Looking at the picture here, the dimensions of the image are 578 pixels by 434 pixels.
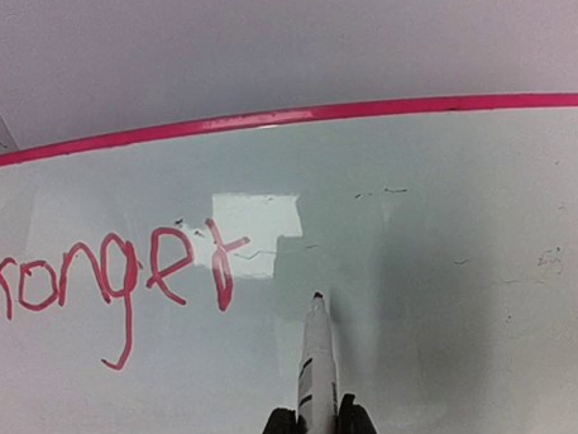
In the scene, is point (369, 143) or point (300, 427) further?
point (369, 143)

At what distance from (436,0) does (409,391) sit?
0.402 meters

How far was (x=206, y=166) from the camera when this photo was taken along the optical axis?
17.8 cm

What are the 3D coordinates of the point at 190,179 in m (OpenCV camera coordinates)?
(-0.041, -0.016, 0.179)

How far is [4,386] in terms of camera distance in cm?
19.6

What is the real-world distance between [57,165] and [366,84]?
0.407m

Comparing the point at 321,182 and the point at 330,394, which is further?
the point at 321,182

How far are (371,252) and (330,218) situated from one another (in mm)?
21

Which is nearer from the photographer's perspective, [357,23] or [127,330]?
[127,330]

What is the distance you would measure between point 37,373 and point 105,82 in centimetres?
53.8

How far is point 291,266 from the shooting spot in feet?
0.575

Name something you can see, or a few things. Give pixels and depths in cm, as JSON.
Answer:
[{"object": "white marker", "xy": [318, 365], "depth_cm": 10.9}]

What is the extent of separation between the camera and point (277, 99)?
563 mm

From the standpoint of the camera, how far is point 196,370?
0.597 feet

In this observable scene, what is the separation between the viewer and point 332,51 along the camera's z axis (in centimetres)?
49.2

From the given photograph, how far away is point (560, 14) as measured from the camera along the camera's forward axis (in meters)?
0.367

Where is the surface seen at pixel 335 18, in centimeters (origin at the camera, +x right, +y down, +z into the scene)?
(5.1, -22.7, 46.1)

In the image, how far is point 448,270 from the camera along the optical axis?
16.6 cm
